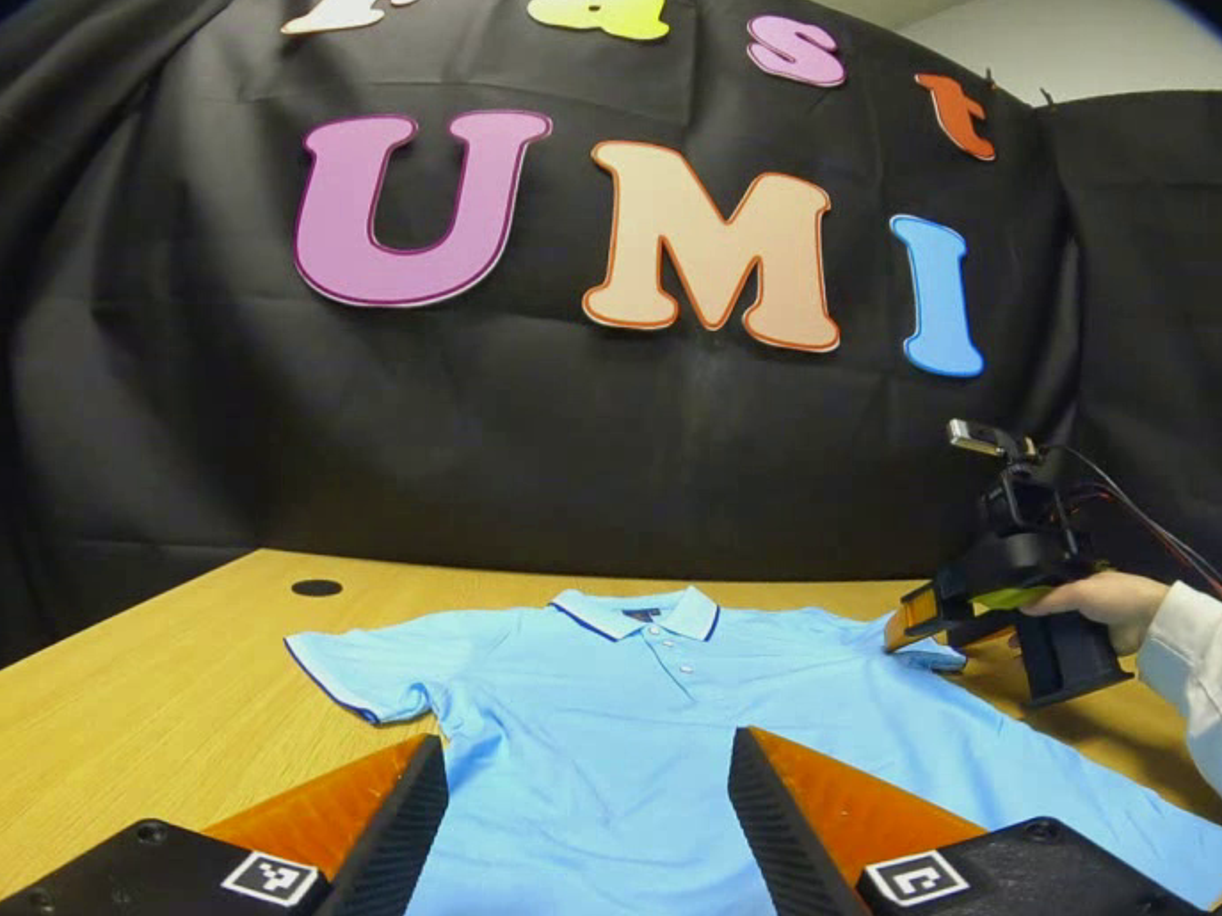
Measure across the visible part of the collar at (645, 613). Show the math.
Physical size ~ 14.6 cm
Opposite edges: (566, 613), (717, 613)
Size in the image = 717 - 566 = 151 px
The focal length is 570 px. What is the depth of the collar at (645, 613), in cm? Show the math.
Distance = focal length * physical size / size in the image = 570 * 14.6 / 151 = 55.1 cm
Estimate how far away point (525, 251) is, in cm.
59.8
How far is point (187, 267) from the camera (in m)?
0.533
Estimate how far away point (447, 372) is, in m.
0.617
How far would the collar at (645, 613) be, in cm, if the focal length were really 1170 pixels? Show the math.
Distance = focal length * physical size / size in the image = 1170 * 14.6 / 151 = 113.1 cm
